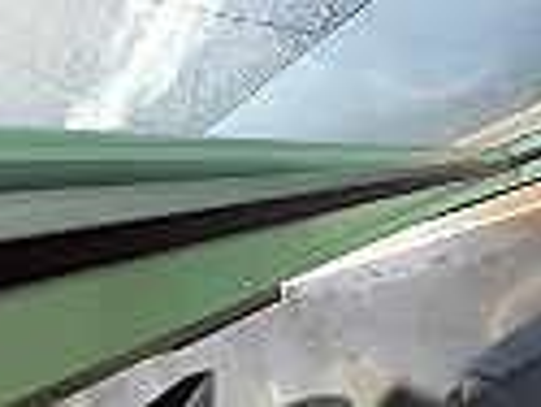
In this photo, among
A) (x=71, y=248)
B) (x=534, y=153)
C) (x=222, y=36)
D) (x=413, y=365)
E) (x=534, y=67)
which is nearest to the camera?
(x=71, y=248)

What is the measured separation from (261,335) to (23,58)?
158.3cm

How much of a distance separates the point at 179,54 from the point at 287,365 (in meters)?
1.180

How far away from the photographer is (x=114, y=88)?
145.7 cm

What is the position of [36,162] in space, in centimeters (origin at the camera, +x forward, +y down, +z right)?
(16.8, -1.7, -9.8)

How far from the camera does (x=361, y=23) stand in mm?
1110

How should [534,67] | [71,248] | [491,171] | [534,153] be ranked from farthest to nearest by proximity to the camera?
[534,67] > [534,153] > [491,171] > [71,248]

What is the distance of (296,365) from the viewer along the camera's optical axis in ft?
4.723

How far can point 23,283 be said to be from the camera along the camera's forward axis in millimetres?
134

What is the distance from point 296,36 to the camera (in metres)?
1.267

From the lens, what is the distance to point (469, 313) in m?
1.027

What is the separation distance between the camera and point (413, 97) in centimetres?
104.2

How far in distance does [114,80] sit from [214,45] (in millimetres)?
401

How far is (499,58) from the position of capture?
2.962ft

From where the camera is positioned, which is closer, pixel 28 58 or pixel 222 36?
pixel 222 36

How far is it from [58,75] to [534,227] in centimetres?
177.6

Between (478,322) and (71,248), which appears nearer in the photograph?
(71,248)

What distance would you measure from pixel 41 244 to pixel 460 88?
1044 mm

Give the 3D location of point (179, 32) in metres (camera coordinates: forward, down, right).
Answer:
(1.288, -0.559, -0.295)

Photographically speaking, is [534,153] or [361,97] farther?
[361,97]

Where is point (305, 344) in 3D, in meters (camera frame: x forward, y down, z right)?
(1.401, 0.507, 0.125)

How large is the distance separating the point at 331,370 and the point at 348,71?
990mm

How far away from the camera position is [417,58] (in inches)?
40.20
